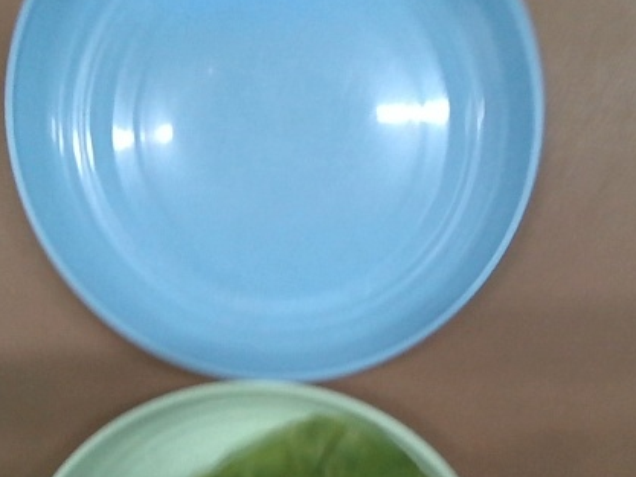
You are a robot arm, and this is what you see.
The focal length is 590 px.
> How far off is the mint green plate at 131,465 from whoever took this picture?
Around 23.4 cm.
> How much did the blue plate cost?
I can't tell the blue plate's price from a photo.
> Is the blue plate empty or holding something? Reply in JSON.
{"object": "blue plate", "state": "empty"}
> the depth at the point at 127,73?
The camera is 24.1 cm from the point at 127,73.
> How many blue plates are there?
There is one blue plate.
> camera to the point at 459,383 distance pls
25.0 cm, roughly.
